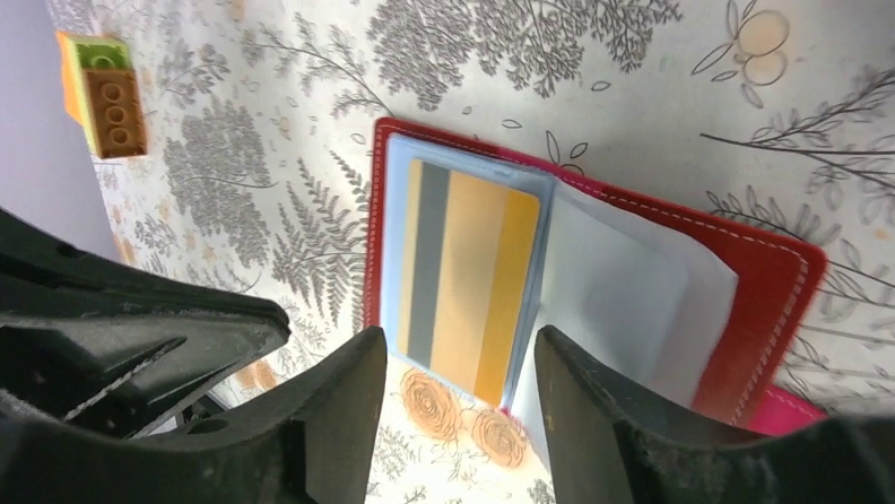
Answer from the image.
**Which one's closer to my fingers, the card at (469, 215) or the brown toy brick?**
The card

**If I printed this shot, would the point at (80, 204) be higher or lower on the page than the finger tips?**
Higher

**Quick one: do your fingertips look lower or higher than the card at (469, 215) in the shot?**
Lower

